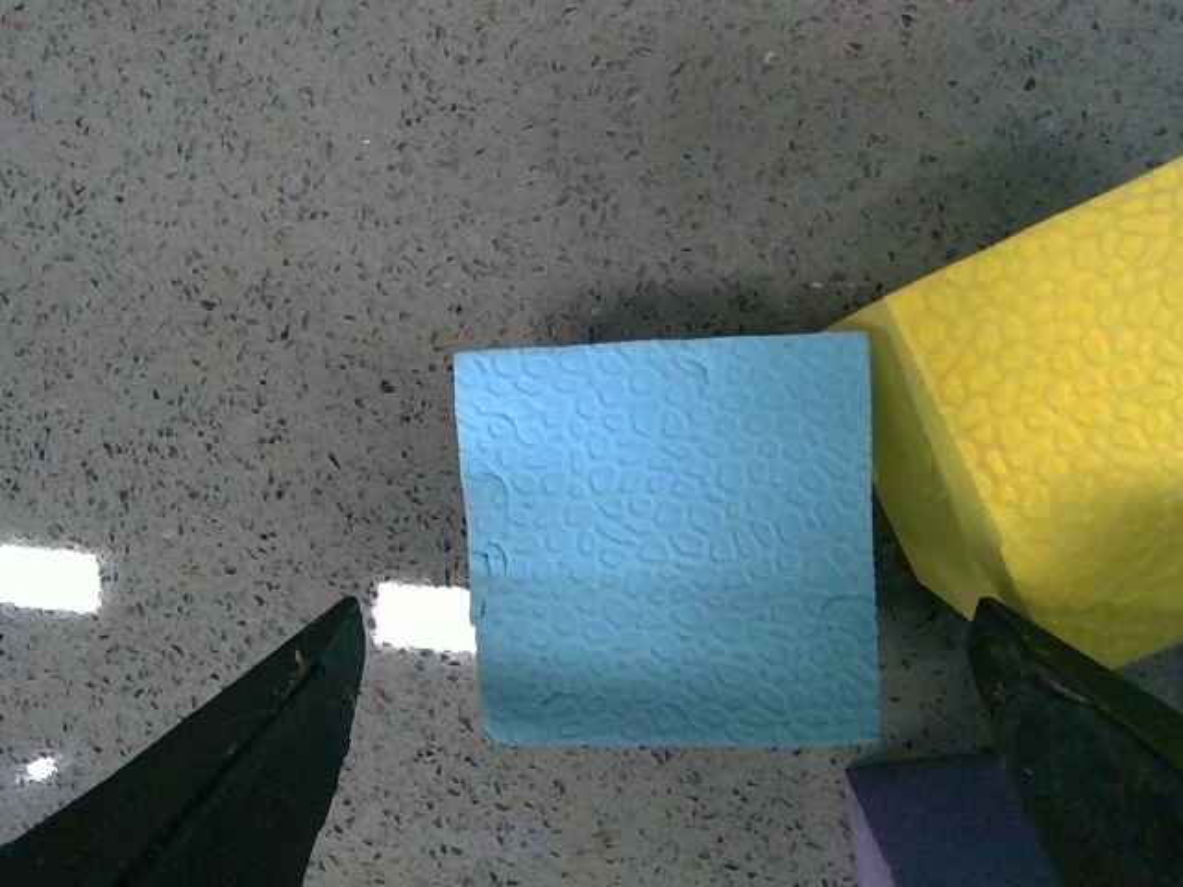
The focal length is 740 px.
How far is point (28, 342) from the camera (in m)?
0.18
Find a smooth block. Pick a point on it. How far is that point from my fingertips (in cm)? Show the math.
Where the fingertips would meet: at (650, 617), depth ≈ 10.0 cm
Smooth block: at (668, 494), depth ≈ 10.2 cm
Forward = object depth - fingertip depth = 10.2 - 10.0 = 0.2 cm
Right of the fingertips ≈ 0.3 cm
Down from the fingertips ≈ -1.7 cm
Total distance = √(forward² + right² + down²) = √(0.2² + 0.3² + (-1.7)²) = 1.7 cm
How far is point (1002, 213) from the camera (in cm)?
14.9
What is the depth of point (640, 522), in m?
0.10
